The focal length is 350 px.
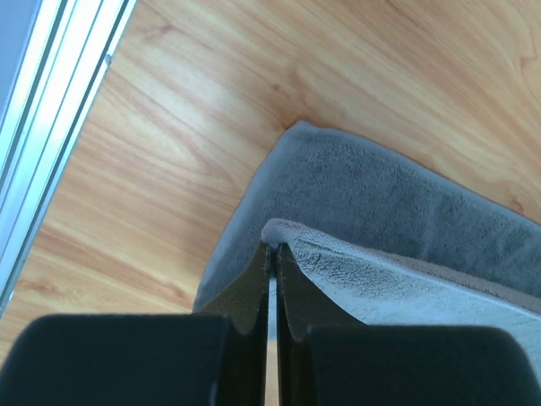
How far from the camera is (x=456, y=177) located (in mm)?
241

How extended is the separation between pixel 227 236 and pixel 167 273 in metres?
0.062

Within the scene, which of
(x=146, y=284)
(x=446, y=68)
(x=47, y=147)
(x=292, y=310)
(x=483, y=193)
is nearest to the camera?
(x=292, y=310)

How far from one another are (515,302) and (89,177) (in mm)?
352

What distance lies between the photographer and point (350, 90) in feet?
0.681

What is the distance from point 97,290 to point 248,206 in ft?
0.487

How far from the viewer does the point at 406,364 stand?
0.101 feet

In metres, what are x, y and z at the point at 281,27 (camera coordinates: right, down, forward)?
(0.006, -0.095, 0.188)

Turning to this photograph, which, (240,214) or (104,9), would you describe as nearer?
(104,9)

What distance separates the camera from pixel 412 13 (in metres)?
0.187

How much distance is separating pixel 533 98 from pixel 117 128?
0.259 meters

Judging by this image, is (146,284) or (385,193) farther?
(146,284)

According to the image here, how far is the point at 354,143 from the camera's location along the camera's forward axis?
0.732 feet

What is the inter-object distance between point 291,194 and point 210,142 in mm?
63

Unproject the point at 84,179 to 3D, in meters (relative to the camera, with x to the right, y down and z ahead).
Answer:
(-0.123, -0.015, 0.232)

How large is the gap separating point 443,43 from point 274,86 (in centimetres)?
9.9

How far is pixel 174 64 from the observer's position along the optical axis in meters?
0.196

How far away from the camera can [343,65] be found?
200mm

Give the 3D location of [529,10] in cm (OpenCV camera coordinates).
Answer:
(14.3, -10.6, 18.8)

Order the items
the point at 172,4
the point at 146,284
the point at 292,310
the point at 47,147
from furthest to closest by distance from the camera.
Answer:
1. the point at 146,284
2. the point at 47,147
3. the point at 172,4
4. the point at 292,310

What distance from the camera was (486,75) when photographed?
205mm

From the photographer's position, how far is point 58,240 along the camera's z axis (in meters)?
0.256

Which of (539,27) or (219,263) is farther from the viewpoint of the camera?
(219,263)
